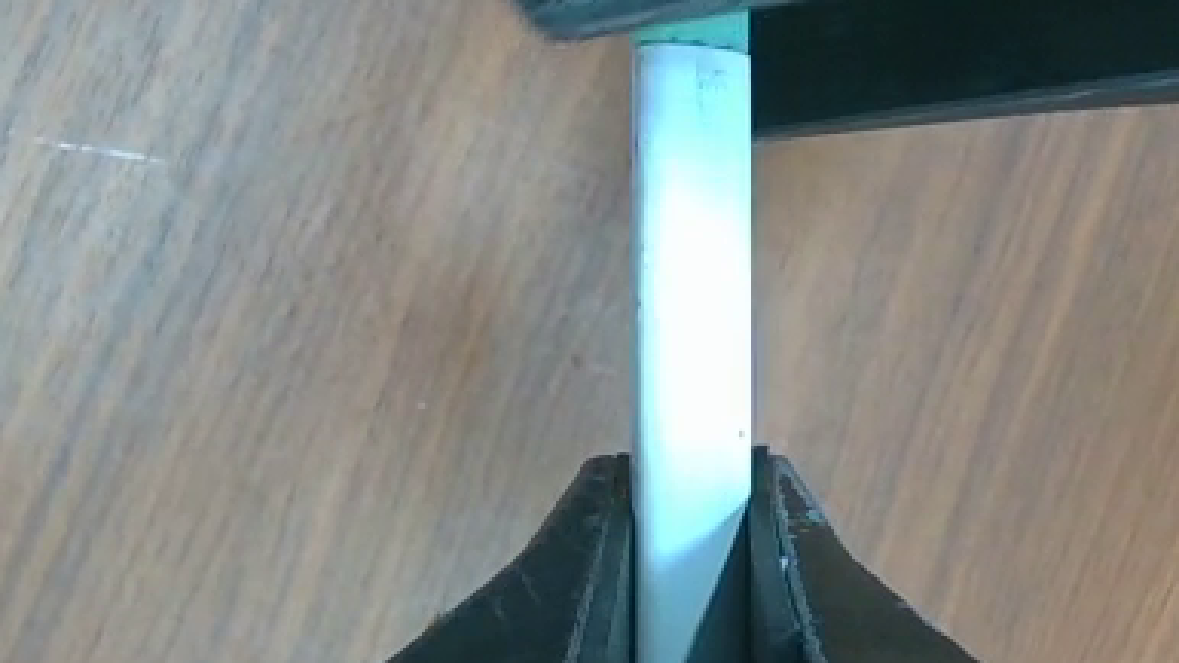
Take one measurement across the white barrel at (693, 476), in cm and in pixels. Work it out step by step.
Physical size ≈ 1.2 cm
Opposite edges: (633, 476), (749, 476)
Apparent size = 749 - 633 = 116 px
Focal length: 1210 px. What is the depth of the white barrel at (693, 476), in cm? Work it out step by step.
Depth = focal length * physical size / apparent size = 1210 * 1.2 / 116 = 12.5 cm
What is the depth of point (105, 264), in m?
0.23
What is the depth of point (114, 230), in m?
0.23
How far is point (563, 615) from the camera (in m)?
0.09
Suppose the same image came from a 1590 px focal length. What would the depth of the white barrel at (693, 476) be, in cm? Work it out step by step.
Depth = focal length * physical size / apparent size = 1590 * 1.2 / 116 = 16.4 cm
